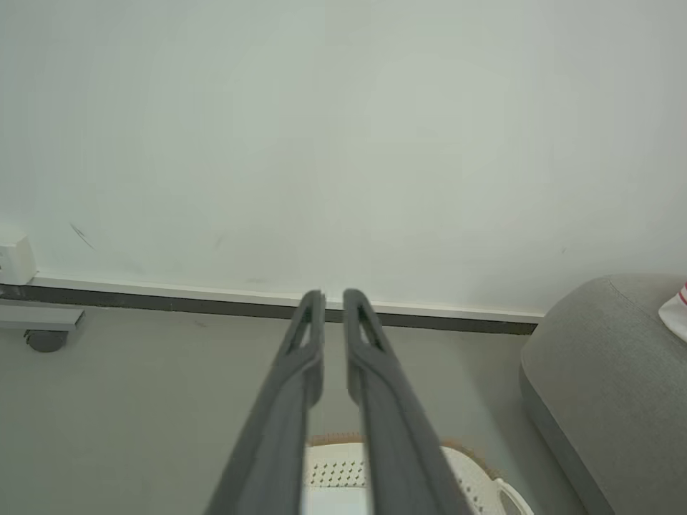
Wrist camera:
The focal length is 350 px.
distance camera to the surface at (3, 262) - 60 cm
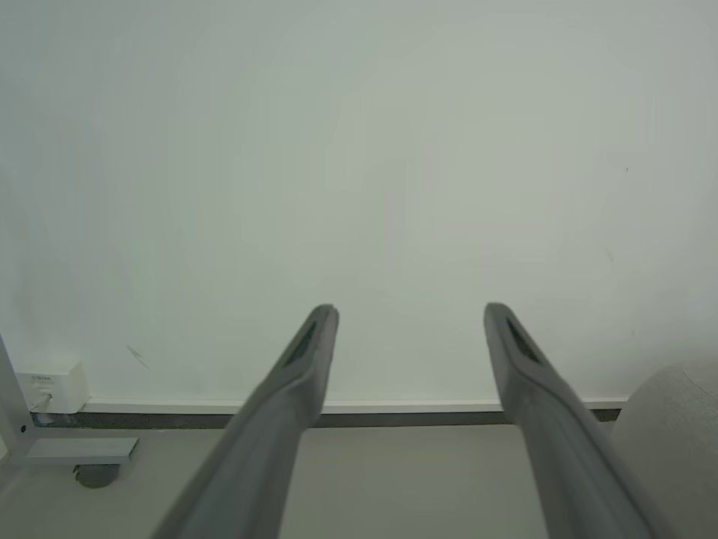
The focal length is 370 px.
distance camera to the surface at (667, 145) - 60 cm
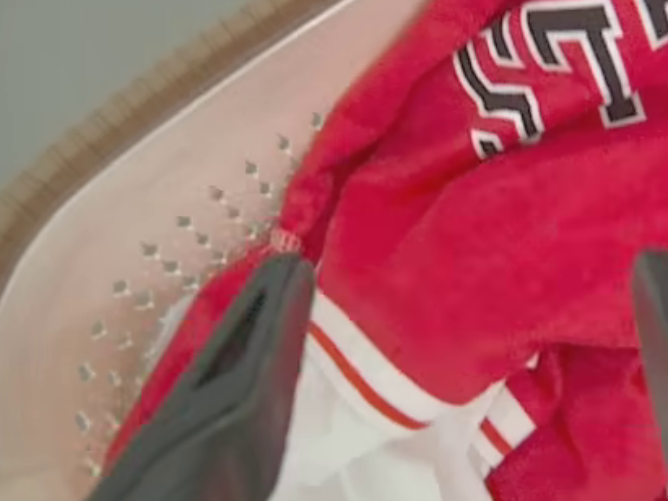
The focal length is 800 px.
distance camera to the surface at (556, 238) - 20 cm
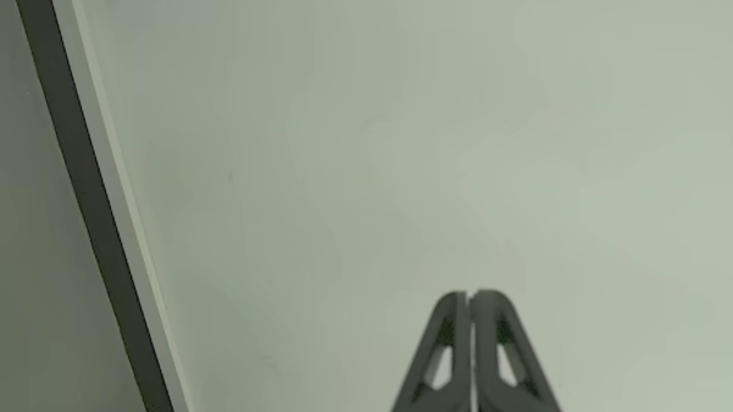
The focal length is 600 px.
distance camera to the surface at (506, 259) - 72 cm
